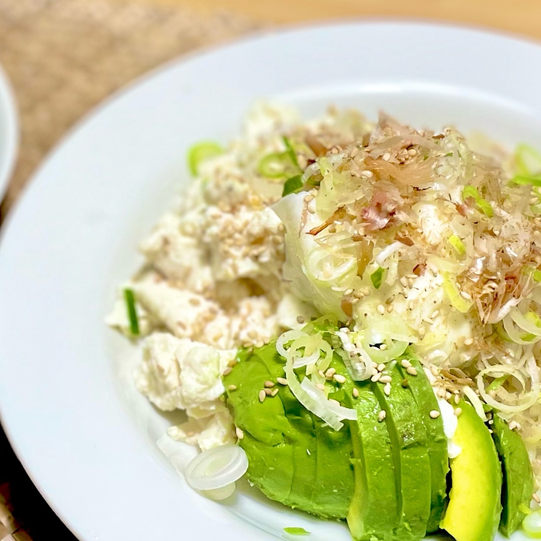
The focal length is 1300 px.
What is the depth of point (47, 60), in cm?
49.2
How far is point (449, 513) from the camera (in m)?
0.34
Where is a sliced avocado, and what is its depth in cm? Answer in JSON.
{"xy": [407, 454], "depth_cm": 33.8}
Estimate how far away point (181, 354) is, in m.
0.37
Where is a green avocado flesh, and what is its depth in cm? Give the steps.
Location: (380, 456)
Endpoints: (229, 408), (527, 504)
Apparent size = √((527 − 229)² + (504 − 408)²) = 313 px
True size ≈ 8.3 cm
Depth = focal length × true size / apparent size = 1300 × 8.3 / 313 = 34.5 cm
